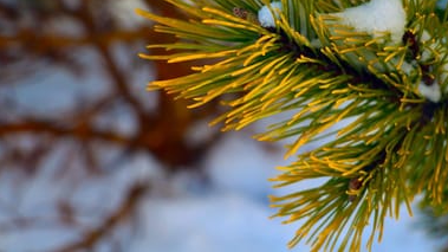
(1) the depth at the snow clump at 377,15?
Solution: Close to 0.357 m.
